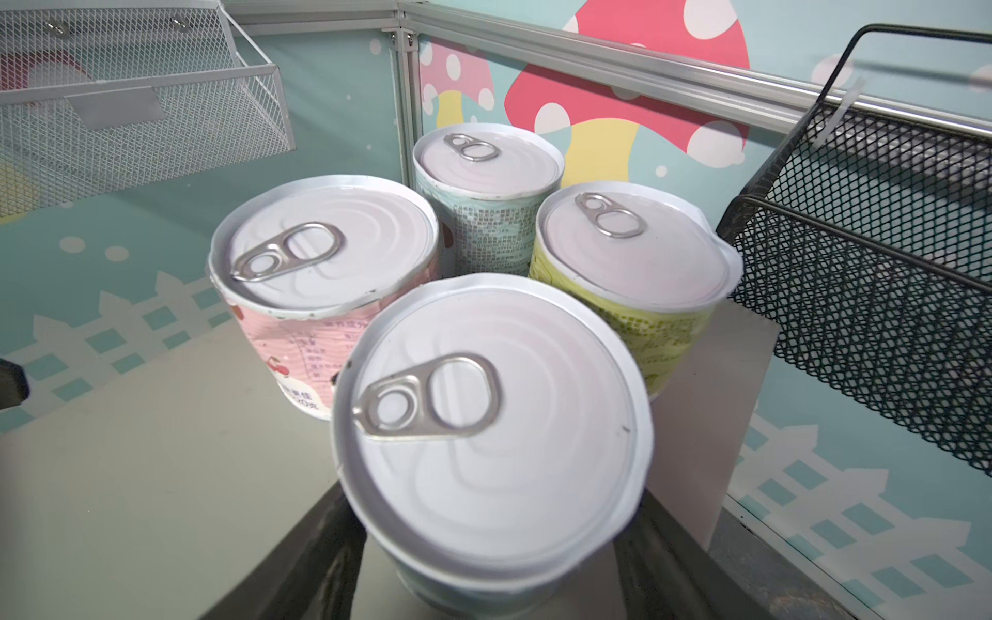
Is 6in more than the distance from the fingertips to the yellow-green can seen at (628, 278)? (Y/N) Y
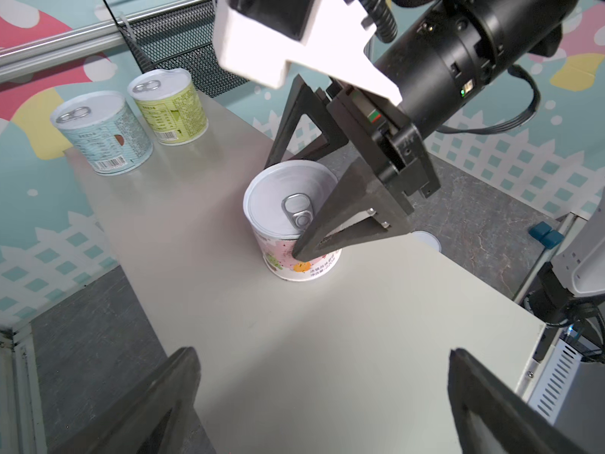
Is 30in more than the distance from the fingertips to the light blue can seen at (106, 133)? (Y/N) Y
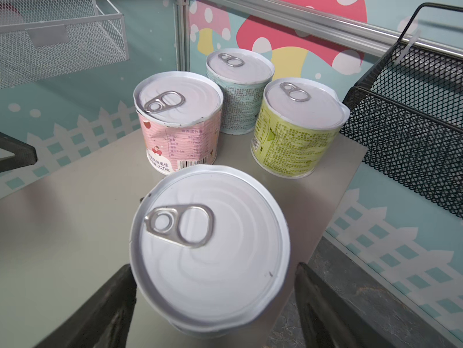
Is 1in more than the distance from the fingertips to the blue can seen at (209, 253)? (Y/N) Y
